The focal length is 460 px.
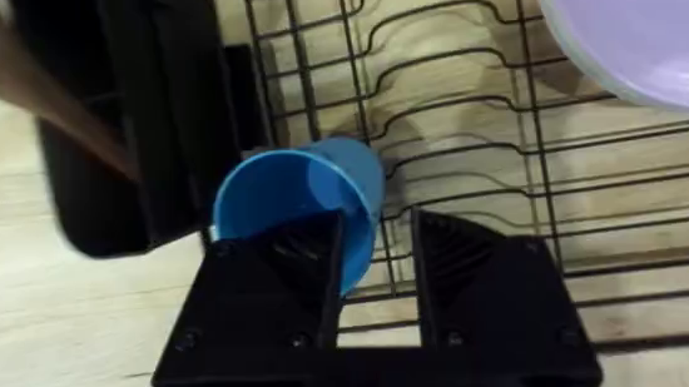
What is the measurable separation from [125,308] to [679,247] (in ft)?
1.348

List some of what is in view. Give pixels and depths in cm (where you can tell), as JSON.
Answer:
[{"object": "rack", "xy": [467, 148], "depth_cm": 30.9}, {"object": "cup", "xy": [283, 198]}]

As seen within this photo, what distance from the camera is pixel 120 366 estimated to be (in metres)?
0.391

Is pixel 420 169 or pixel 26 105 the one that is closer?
pixel 26 105

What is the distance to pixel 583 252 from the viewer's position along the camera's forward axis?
11.91 inches

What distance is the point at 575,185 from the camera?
0.298 meters

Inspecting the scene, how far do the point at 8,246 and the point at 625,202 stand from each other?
480 mm

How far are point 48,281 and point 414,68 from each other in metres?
0.344

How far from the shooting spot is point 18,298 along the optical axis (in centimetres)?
40.5

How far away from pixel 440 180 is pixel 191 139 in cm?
16.5

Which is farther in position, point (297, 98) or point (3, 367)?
point (3, 367)

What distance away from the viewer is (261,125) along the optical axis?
31.1 cm

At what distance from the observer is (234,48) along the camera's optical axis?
0.302m

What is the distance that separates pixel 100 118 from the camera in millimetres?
223

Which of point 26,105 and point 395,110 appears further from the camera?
point 395,110

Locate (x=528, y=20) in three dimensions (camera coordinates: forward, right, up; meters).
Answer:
(0.288, 0.119, 0.112)

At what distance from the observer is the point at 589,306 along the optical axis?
30.6 cm

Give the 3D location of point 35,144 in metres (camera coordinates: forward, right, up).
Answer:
(0.383, -0.248, 0.040)
